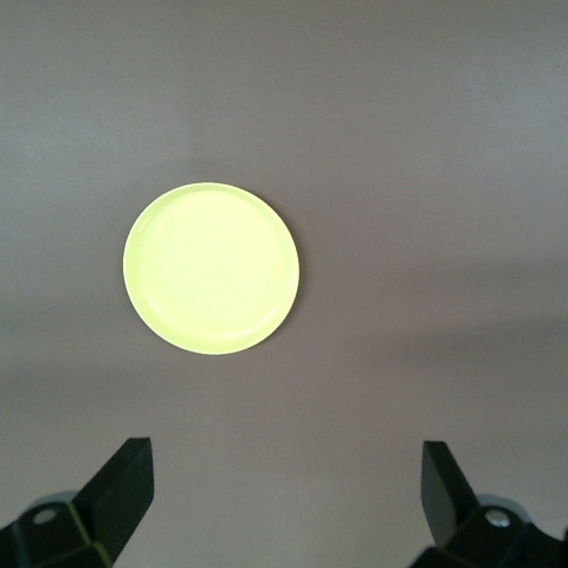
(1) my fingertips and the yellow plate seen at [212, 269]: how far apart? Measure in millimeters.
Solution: around 361 millimeters
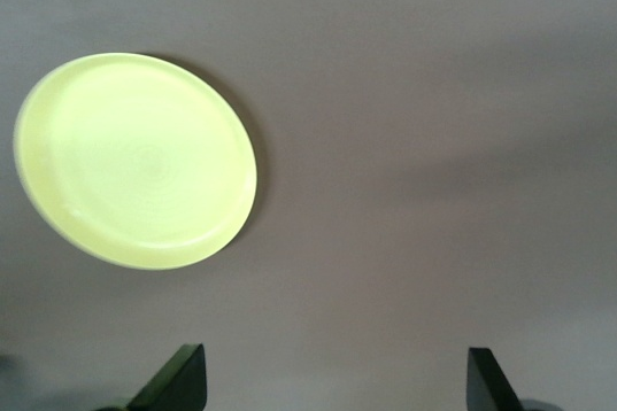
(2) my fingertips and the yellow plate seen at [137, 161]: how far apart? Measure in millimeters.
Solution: around 291 millimeters
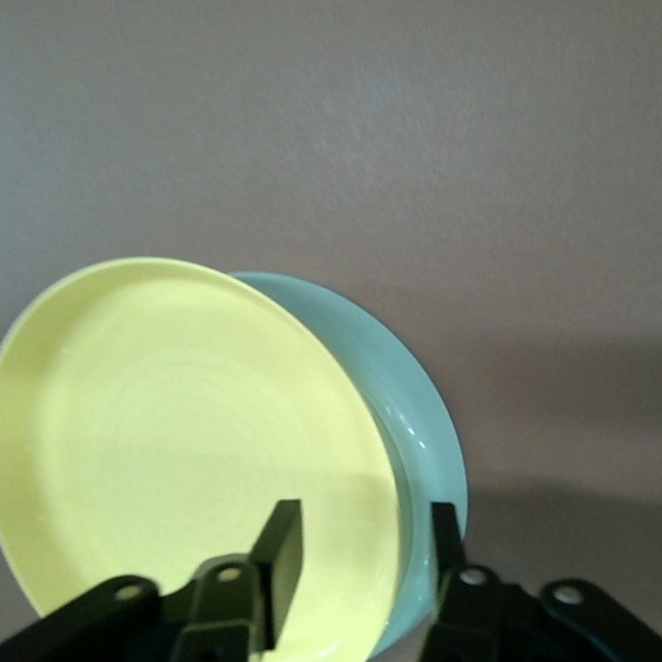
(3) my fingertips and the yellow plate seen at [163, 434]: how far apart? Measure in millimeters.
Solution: around 85 millimeters
